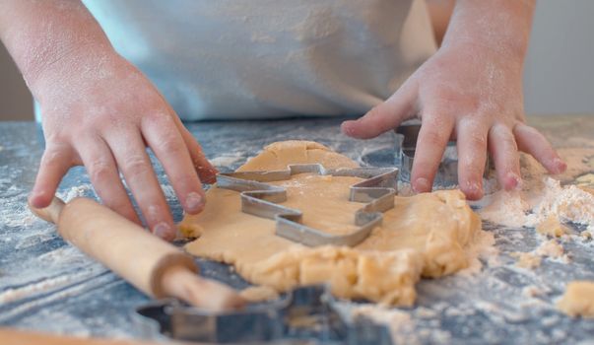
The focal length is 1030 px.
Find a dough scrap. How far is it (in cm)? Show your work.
Position in the image: (331, 209)
Edge pixels: (183, 221), (470, 244)
Span in pixels = √((470 - 183)² + (244 - 221)²) = 288 px
True span ≈ 15.1 cm
Distance from the camera = focal length × true span / span in pixels = 1030 × 15.1 / 288 = 54.0 cm
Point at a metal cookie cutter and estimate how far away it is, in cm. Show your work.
Position in the image: (292, 217)
Edge pixels: (217, 185), (392, 203)
Span in pixels = √((392 - 217)² + (203 - 185)²) = 176 px
True span ≈ 9.9 cm
Distance from the camera = focal length × true span / span in pixels = 1030 × 9.9 / 176 = 57.9 cm
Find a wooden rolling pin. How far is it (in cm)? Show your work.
Position in the image: (136, 254)
Edge pixels: (30, 205), (236, 308)
Span in pixels = √((236 - 30)² + (308 - 205)²) = 230 px
True span ≈ 11.3 cm
Distance from the camera = focal length × true span / span in pixels = 1030 × 11.3 / 230 = 50.6 cm
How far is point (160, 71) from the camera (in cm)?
86.0
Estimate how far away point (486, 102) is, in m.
0.70
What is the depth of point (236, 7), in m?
0.81
